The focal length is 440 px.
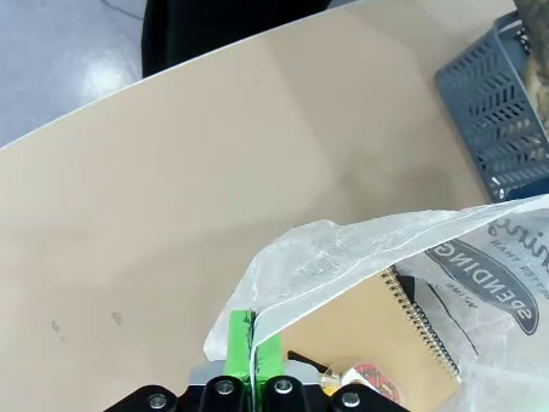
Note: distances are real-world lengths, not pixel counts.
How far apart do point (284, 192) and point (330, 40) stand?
15.8 cm

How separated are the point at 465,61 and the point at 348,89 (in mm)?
121

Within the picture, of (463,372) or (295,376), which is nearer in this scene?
(295,376)

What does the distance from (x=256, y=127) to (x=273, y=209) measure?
75 millimetres

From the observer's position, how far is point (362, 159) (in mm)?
417

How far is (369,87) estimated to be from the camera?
16.53 inches

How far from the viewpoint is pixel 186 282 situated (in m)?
0.375

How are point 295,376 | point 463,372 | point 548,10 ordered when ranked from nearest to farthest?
point 295,376, point 548,10, point 463,372

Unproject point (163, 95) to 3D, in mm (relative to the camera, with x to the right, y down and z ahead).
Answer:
(-98, -98, 372)

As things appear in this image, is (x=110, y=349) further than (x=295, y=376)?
Yes

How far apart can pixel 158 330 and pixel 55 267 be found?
0.107 metres

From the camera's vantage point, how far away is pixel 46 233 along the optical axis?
34.5 centimetres

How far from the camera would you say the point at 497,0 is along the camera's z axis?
0.482m

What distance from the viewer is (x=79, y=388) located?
34.2 centimetres

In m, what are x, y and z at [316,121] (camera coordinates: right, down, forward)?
(0.040, -0.079, 0.405)

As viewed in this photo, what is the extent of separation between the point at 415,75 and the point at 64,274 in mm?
394

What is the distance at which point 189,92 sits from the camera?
1.238 ft

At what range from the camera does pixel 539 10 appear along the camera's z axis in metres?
0.291

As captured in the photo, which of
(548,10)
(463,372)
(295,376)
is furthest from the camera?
(463,372)

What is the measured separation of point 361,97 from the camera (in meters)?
0.417

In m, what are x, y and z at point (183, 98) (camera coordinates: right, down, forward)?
(-0.080, -0.095, 0.376)

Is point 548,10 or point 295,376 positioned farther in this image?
point 548,10

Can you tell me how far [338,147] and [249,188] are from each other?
0.095m
